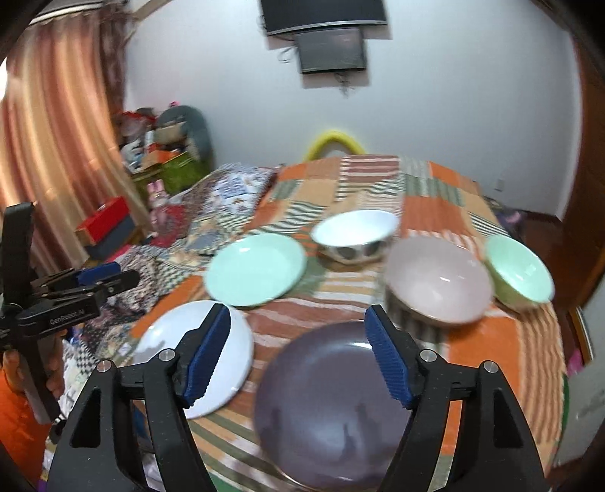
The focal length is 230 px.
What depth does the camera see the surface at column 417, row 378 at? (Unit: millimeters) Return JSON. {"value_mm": 63}
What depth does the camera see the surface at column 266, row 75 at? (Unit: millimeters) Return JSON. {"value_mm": 1185}
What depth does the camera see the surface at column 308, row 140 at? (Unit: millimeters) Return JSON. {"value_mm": 1430}
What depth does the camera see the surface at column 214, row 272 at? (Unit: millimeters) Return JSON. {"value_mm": 419}
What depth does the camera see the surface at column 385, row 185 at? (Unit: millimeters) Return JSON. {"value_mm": 628}
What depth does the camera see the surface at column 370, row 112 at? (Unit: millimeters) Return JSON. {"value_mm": 1204}
